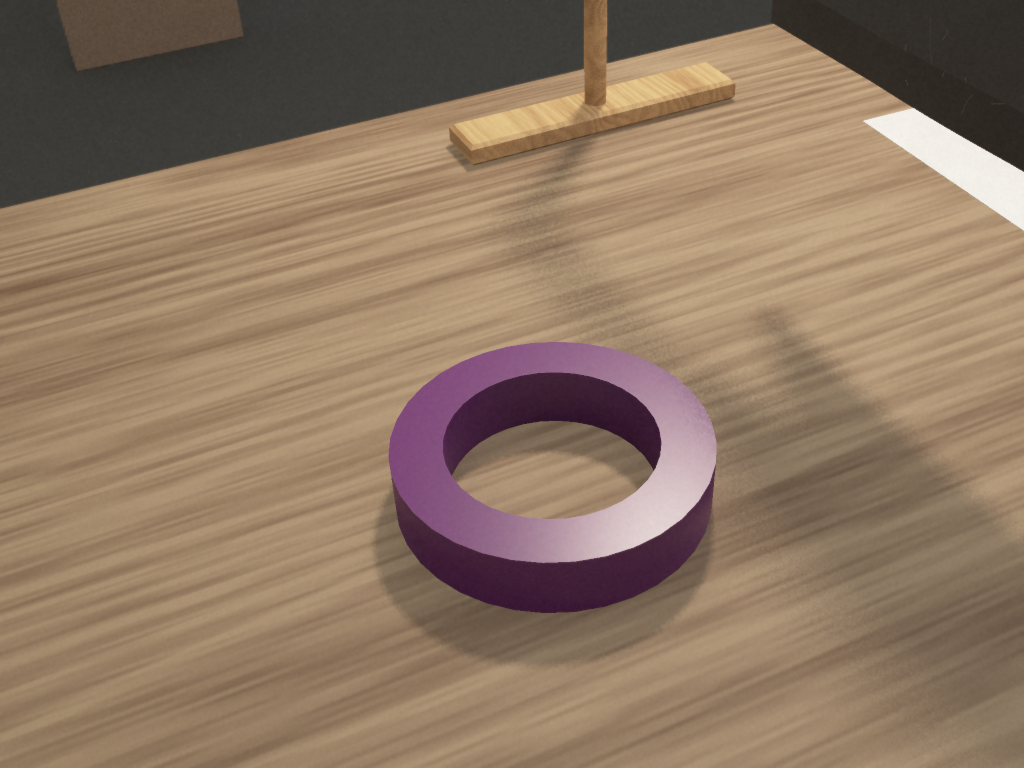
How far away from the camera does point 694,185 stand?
0.589 meters

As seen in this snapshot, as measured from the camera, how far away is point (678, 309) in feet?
1.667

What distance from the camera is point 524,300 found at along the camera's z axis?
51.8 centimetres

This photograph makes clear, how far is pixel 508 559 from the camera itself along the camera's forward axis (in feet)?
1.208

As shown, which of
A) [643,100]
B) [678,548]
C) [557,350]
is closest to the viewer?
[678,548]

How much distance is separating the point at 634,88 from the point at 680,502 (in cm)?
33.4

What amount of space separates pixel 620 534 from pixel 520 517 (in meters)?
0.033

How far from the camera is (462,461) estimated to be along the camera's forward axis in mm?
439

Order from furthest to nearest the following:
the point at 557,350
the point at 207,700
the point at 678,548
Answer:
the point at 557,350, the point at 678,548, the point at 207,700

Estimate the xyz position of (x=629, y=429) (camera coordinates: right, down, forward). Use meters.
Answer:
(0.044, 0.017, 0.439)

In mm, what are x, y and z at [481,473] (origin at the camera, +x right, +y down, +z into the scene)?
(-11, 33, 434)

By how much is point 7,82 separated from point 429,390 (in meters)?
2.782

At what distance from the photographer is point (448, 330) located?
19.81 inches

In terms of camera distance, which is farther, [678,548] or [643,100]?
[643,100]

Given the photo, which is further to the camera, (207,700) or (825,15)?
(825,15)

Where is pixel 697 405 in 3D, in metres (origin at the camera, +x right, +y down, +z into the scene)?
(0.066, 0.008, 0.421)

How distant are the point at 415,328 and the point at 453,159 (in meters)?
0.149

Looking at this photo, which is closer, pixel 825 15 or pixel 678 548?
pixel 678 548

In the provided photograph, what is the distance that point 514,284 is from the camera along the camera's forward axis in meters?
0.528

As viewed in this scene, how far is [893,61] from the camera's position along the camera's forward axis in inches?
16.91

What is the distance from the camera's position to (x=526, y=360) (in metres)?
0.446

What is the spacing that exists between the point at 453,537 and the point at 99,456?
0.520 ft

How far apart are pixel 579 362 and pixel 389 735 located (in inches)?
6.27
